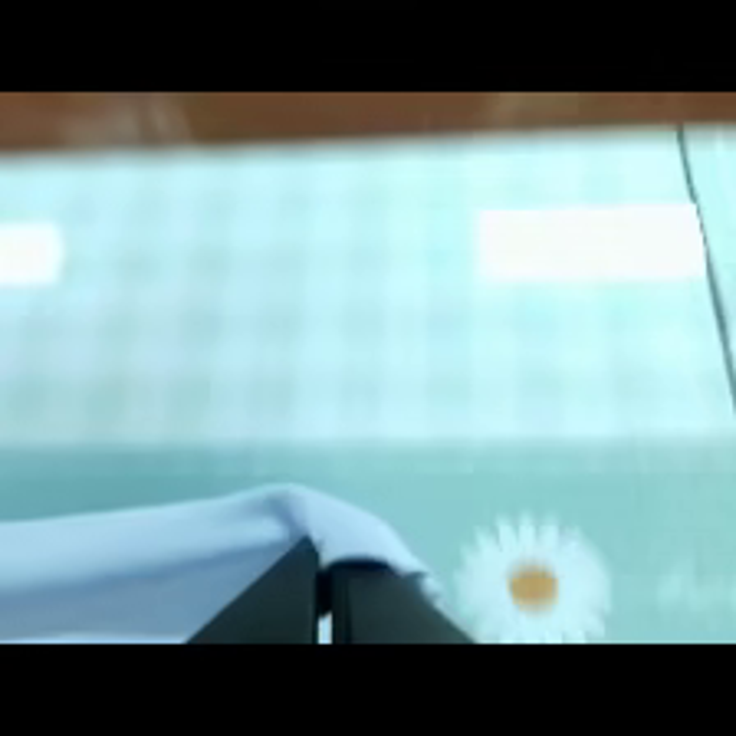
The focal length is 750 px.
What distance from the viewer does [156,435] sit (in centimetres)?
60.0

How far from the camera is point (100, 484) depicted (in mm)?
587

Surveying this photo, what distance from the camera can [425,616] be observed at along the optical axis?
0.466ft

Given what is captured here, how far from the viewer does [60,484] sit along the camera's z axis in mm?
590

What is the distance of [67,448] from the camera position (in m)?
0.601

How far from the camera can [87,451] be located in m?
0.599
